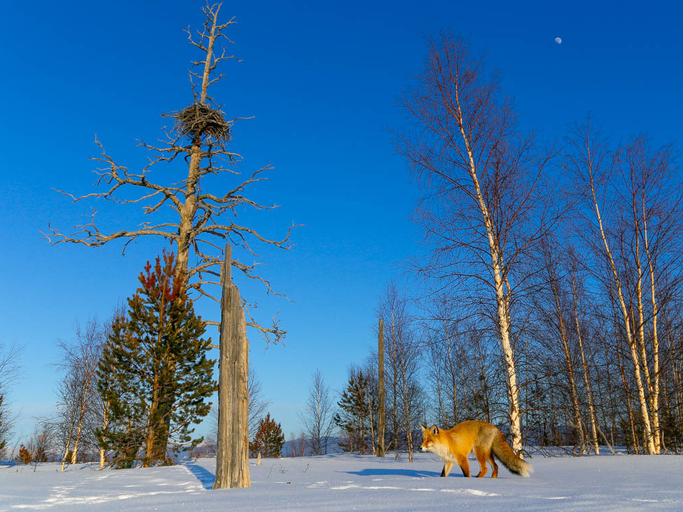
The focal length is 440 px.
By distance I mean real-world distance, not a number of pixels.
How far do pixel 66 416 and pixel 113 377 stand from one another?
14.1 metres

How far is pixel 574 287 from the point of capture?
1687cm

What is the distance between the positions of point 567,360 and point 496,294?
24.2 ft

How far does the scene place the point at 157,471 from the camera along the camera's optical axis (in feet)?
32.1

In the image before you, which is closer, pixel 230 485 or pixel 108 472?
pixel 230 485

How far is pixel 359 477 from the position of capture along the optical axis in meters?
6.89

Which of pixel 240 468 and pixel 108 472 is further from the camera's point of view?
pixel 108 472

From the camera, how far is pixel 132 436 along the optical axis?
13.0m

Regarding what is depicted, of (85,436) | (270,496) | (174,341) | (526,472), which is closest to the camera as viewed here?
(270,496)

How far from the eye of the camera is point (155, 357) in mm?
13528

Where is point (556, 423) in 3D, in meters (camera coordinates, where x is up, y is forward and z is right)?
(-7.81, 20.31, 10.02)

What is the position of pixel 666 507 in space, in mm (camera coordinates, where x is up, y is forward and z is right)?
(-1814, 3122, 2341)

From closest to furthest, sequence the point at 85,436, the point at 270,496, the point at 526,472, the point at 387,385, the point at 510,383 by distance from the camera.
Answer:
the point at 270,496
the point at 526,472
the point at 510,383
the point at 85,436
the point at 387,385

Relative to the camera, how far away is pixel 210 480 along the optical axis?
25.9 ft

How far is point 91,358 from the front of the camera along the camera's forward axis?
25533 millimetres

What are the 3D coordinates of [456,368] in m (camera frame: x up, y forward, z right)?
(-8.63, 33.56, 8.83)

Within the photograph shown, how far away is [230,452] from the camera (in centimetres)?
645

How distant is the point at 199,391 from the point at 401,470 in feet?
26.5

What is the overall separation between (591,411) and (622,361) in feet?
9.83

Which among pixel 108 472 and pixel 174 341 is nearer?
pixel 108 472

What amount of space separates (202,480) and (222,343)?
2.82m

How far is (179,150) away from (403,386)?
68.8 ft

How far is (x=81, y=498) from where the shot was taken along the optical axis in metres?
5.37
